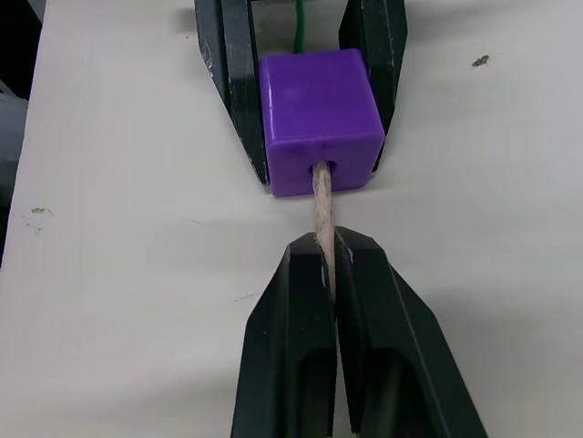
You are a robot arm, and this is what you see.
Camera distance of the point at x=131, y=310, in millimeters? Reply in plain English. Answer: The point at x=131, y=310 lies at roughly 95 millimeters from the camera.
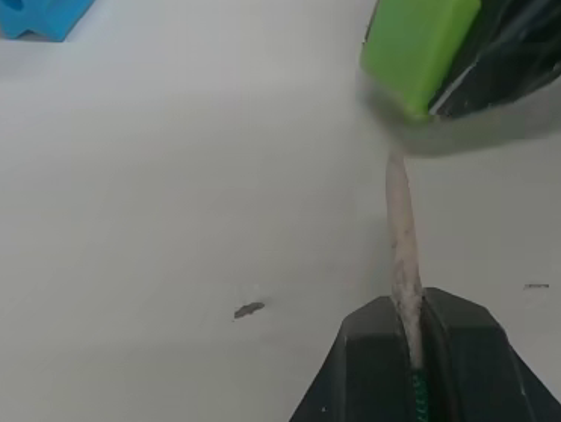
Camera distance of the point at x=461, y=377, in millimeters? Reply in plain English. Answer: The point at x=461, y=377 lies at roughly 66 millimeters from the camera.
